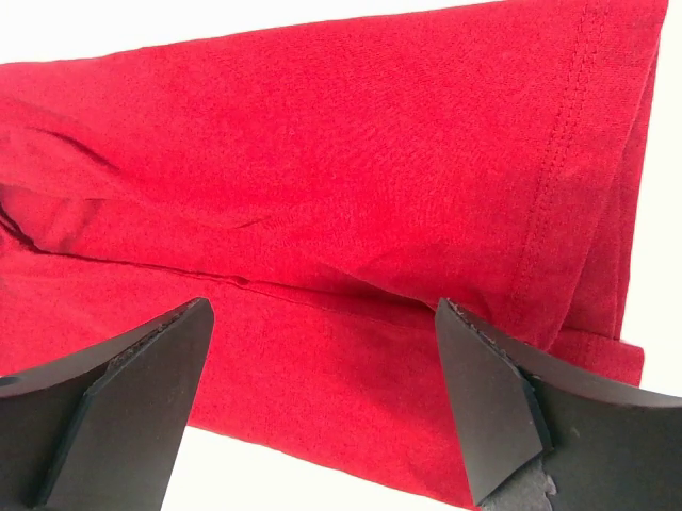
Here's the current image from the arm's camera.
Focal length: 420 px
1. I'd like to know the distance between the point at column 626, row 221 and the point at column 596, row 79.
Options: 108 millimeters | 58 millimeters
58 millimeters
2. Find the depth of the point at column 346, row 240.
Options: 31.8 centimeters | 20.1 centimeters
20.1 centimeters
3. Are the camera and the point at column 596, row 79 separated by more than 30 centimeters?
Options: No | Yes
No
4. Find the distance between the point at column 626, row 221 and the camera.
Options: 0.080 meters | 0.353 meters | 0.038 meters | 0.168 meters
0.168 meters
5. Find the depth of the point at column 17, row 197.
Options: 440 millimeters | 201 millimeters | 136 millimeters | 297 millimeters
297 millimeters
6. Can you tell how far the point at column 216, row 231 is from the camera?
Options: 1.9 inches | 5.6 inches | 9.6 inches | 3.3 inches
9.6 inches
